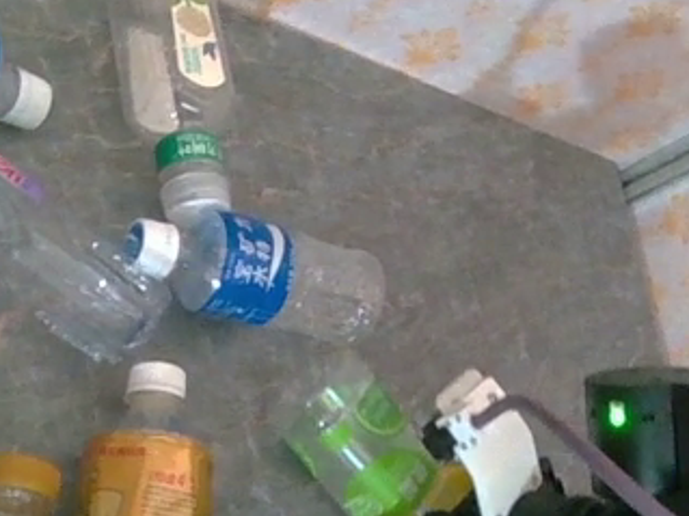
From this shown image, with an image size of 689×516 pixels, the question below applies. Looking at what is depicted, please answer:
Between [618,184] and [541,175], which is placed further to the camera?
[618,184]

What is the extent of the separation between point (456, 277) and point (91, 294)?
342 mm

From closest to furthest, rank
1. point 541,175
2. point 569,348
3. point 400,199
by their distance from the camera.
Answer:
1. point 400,199
2. point 569,348
3. point 541,175

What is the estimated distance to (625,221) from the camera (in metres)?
0.903

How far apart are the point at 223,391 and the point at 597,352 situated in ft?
1.337

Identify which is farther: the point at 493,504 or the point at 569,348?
the point at 569,348

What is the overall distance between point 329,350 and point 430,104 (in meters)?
0.284

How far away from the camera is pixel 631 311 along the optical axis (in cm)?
84.5

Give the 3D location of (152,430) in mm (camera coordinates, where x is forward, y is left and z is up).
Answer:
(408, 93, -84)

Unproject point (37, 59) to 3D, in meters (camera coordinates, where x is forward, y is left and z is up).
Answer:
(0.522, 0.185, 0.119)

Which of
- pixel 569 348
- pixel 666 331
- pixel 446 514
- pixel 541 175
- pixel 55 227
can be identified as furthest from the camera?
pixel 666 331

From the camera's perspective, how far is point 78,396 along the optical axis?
1.490 feet

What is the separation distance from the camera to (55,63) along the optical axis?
1.736 ft

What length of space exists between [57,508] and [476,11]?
0.493 meters

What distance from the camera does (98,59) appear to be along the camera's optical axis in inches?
21.68

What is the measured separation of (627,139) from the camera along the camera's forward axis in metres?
0.902

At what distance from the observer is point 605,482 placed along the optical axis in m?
0.391

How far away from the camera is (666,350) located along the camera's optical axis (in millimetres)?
900

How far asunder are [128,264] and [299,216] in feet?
0.595

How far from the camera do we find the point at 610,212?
88.9cm

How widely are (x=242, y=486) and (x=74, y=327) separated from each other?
0.141 metres

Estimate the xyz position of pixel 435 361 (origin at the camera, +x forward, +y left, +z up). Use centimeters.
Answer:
(63.9, -6.9, -7.9)

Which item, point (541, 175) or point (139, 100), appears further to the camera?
point (541, 175)
